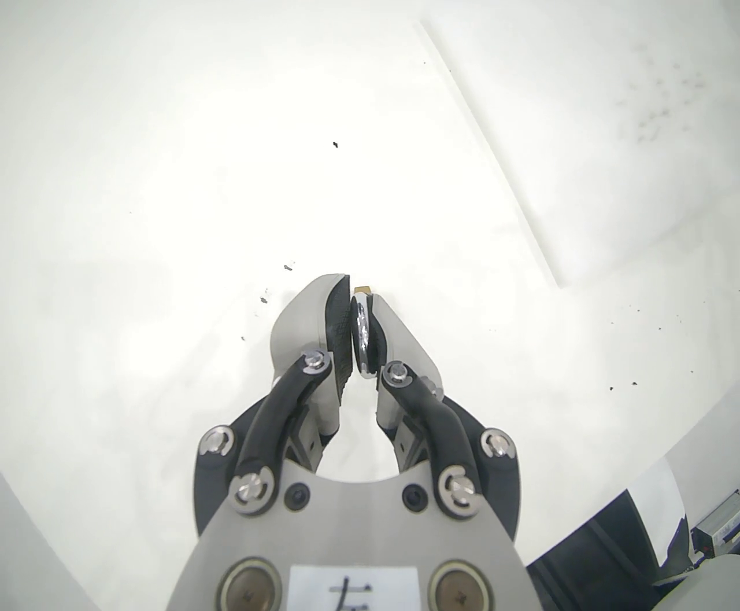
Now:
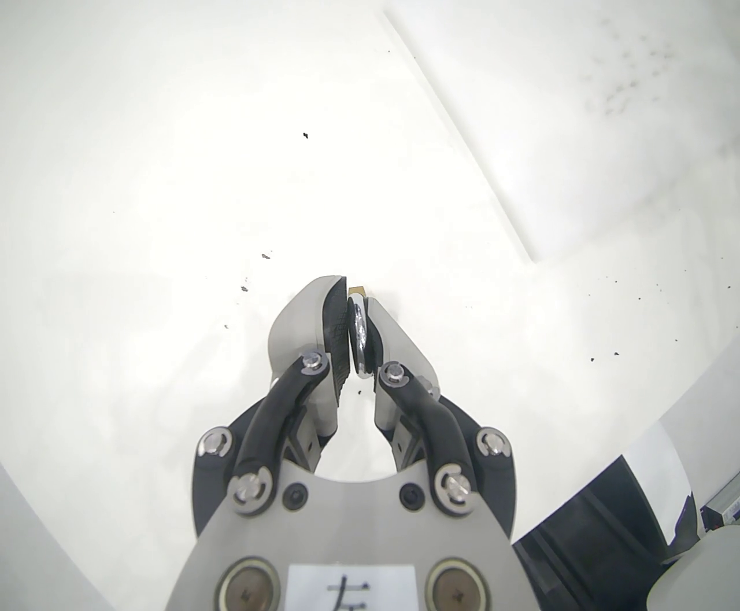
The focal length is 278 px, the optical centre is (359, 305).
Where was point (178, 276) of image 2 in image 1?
[195, 279]
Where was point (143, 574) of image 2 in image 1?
[137, 580]
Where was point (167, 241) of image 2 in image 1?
[186, 241]
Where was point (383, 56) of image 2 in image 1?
[418, 66]
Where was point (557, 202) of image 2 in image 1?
[584, 227]
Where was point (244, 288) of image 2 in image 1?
[263, 299]
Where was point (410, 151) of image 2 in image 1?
[440, 165]
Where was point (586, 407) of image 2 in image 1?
[599, 436]
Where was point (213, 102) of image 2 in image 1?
[242, 101]
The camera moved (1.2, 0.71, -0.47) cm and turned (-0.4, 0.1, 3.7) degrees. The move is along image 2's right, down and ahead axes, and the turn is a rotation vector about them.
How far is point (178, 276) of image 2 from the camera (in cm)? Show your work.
Same point in image 1: (195, 279)
Lens distortion: small
Corrected for the turn = (195, 279) rotated by (0.4, -0.1, -3.7) degrees = (193, 288)
Disparity in x = 193 - 178 = 15 px
Pixels from centre = 193 - 359 = -166 px
Depth = (focal length × move right - pixels from centre × move ahead) / disparity = (278 × 1.2 - (-166) × (-0.47)) / 15 = (333.6 - 78.02) / 15 = 255.58 / 15 = 17.0 cm
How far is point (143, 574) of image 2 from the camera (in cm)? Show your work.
Same point in image 1: (137, 580)
Lens distortion: too large to triangulate
Depth ≈ 16.7 cm
